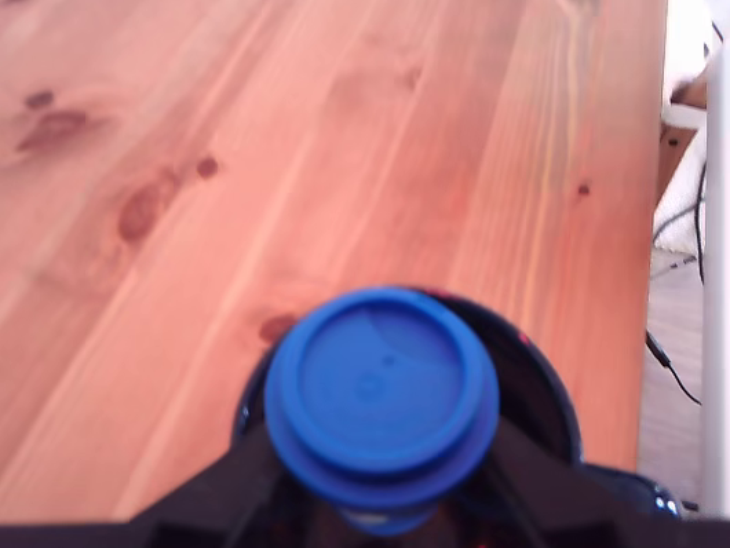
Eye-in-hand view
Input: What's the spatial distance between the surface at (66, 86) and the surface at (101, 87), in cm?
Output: about 1.9 cm
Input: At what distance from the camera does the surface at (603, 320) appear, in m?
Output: about 0.272 m
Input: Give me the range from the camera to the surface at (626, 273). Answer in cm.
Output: about 28.5 cm
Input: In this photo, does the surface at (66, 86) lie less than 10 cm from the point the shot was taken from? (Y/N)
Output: N
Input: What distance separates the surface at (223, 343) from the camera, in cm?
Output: about 26.2 cm
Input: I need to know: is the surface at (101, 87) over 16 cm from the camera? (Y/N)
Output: Y
